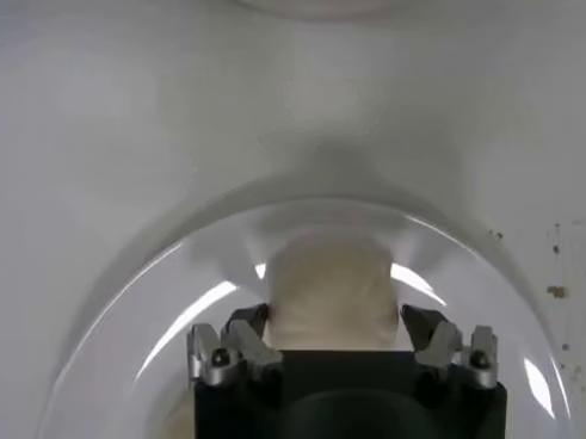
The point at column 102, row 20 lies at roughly 25.3 cm from the camera.
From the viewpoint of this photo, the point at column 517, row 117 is 26.4 cm away.
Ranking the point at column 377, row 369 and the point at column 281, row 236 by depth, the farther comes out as the point at column 281, row 236.
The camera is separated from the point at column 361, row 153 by 25.6 cm.
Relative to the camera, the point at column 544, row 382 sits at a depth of 23.5 cm.
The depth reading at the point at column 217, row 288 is 23.0 cm.
